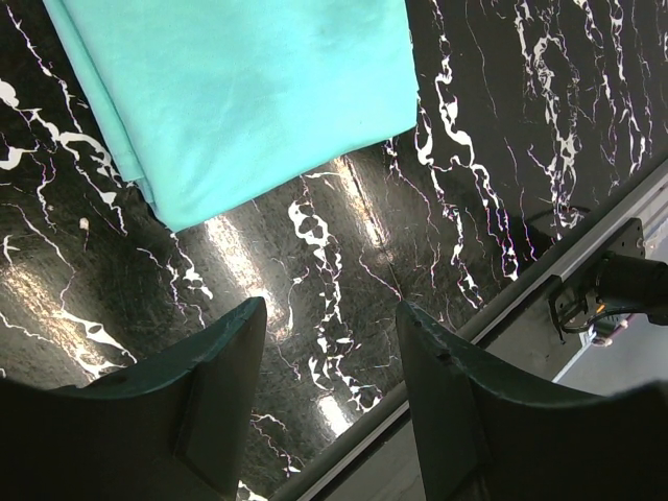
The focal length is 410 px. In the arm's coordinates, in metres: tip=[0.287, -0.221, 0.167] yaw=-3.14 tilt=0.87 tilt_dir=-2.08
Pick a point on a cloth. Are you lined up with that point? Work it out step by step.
Cloth: at (221, 98)
Where the gripper would land if lowered straight down: (220, 254)
Error right in the picture ≈ -0.004 m
Error up in the picture ≈ 0.098 m
Picture right, in the arm's axes = (cos(yaw), sin(yaw)) = (cos(-3.14), sin(-3.14)) = (-1.000, -0.002)
Picture up, in the arm's axes = (-sin(yaw), cos(yaw)) = (0.002, -1.000)
Move = error right × picture right + error up × picture up = -0.004 × (-1.000, -0.002) + 0.098 × (0.002, -1.000) = (0.004, -0.098) m
Goal = tip + move = (0.287, -0.221) + (0.004, -0.098) = (0.291, -0.319) m
Length of the move = √(0.004² + (-0.098)²) = 0.098 m
Lined up (within 0.02 m)? 0.098 ≥ 0.02, so no
